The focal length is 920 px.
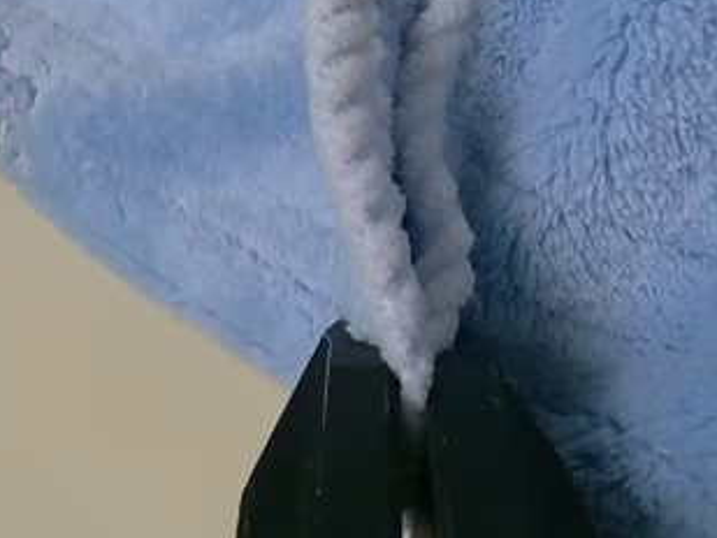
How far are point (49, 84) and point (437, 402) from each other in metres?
0.13

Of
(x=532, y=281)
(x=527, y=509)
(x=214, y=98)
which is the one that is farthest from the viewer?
(x=214, y=98)

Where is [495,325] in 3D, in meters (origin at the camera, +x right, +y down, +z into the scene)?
(0.018, 0.008, 0.127)

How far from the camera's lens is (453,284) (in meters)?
0.12

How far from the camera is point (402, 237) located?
0.396ft

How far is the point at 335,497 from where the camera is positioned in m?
0.09

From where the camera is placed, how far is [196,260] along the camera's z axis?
0.533 ft

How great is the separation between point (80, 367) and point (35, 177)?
42mm

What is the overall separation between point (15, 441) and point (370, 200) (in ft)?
0.38

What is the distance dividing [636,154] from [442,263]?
1.12 inches

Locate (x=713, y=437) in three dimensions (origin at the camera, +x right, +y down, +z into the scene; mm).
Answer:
(40, 19, 107)

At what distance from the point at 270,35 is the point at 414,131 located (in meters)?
0.05

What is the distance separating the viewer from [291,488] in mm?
90

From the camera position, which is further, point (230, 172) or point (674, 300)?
point (230, 172)

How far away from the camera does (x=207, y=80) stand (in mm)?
176

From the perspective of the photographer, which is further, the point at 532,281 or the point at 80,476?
the point at 80,476

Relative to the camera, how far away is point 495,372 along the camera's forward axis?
10.7 centimetres

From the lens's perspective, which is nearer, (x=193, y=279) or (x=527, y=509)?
(x=527, y=509)

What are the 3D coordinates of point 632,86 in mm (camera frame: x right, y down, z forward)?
(36, -24, 122)

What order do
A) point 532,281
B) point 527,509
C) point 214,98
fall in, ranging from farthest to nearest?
point 214,98 → point 532,281 → point 527,509

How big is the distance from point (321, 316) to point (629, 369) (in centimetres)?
4.9

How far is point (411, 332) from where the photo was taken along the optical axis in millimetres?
113

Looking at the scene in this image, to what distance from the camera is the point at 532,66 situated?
0.436ft
